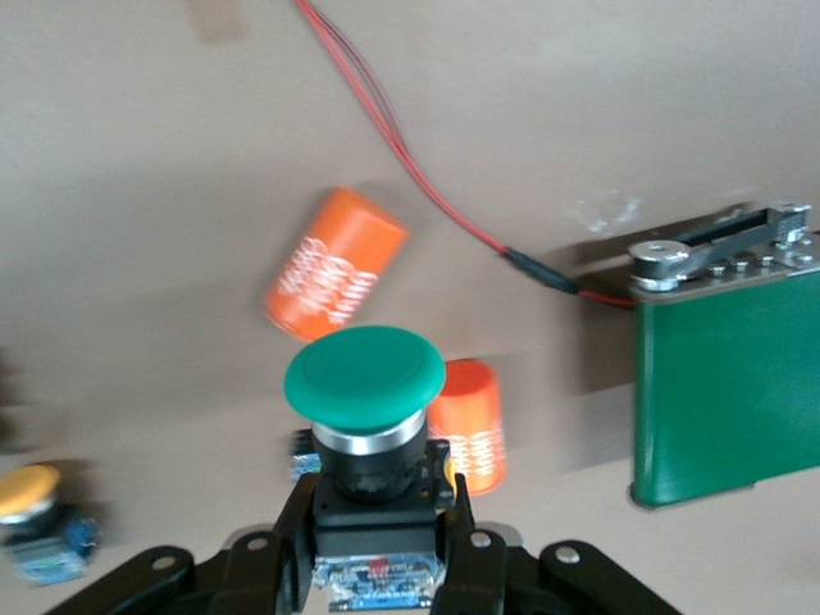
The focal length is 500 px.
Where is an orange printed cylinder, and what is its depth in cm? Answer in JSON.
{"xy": [351, 242], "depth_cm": 25.6}
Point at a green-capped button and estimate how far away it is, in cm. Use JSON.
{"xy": [360, 378], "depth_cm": 11.9}
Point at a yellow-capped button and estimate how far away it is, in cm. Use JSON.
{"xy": [30, 486], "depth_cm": 30.9}
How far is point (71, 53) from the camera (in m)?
0.240
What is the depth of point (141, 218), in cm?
27.5
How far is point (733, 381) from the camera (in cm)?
29.3
